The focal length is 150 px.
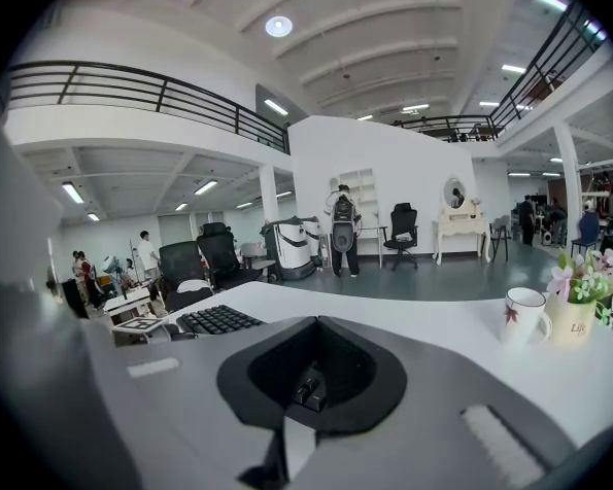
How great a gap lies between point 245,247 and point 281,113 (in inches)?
203.17

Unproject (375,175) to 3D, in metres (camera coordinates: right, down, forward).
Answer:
(1.324, -1.351, 2.675)

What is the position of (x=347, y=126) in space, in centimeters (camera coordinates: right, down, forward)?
(83.7, -252.3, 272.0)

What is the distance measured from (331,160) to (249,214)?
422.7cm

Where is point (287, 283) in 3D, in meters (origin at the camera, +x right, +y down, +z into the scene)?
(-0.307, 0.634, 2.511)

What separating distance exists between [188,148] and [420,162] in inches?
152.63

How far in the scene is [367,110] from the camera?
4.77m

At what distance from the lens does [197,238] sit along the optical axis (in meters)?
1.73

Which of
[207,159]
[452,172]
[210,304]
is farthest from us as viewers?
[207,159]

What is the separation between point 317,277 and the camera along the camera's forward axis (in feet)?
8.58

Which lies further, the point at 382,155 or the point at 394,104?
the point at 394,104

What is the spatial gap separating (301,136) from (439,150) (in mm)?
2992

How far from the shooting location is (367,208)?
286.9 centimetres

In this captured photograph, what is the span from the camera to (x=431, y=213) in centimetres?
232.2

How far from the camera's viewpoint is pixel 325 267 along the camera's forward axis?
119.71 inches

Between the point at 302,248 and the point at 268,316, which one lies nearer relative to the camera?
the point at 268,316

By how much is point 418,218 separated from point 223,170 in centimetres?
434.7

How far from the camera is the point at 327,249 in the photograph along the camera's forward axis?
2.98 metres

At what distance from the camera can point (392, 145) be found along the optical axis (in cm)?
241.7

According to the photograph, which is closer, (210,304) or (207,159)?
(210,304)

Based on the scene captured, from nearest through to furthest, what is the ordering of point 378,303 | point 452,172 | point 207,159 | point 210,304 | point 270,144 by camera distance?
1. point 378,303
2. point 210,304
3. point 452,172
4. point 207,159
5. point 270,144

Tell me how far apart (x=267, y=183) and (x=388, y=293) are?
290.5 cm

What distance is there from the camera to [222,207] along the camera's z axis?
5123 millimetres
